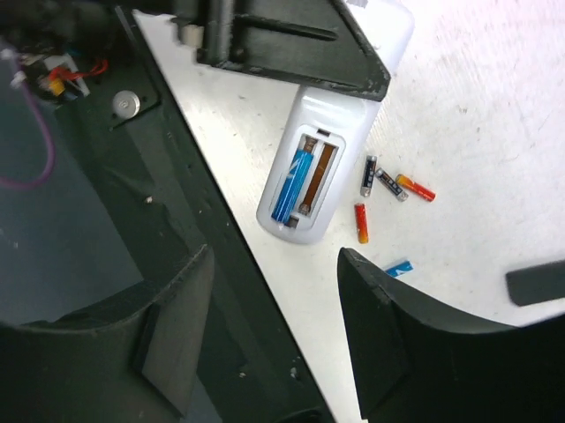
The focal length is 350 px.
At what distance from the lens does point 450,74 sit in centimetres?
34.4

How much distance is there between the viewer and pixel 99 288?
433mm

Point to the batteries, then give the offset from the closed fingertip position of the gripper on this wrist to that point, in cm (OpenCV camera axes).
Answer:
(291, 185), offset (0.9, -3.3, 5.1)

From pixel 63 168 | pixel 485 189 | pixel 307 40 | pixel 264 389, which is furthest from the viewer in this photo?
pixel 264 389

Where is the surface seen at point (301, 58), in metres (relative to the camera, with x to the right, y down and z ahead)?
(0.010, -0.073, 0.166)

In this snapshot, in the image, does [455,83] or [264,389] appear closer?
[455,83]

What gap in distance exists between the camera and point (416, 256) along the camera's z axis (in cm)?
38.3

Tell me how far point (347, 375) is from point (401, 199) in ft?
0.74

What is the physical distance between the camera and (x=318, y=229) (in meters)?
0.21

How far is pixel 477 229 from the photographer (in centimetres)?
37.0

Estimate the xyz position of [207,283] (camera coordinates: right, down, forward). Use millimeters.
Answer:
(-29, 29, 140)

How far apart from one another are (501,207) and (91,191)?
460 millimetres

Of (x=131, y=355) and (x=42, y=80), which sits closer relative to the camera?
(x=131, y=355)

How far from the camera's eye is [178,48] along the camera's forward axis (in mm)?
368

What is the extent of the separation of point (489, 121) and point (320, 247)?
0.711 feet

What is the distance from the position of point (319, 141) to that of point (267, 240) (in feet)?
0.73

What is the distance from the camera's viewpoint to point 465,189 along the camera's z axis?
1.193 feet

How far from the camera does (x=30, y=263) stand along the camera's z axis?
0.44 metres
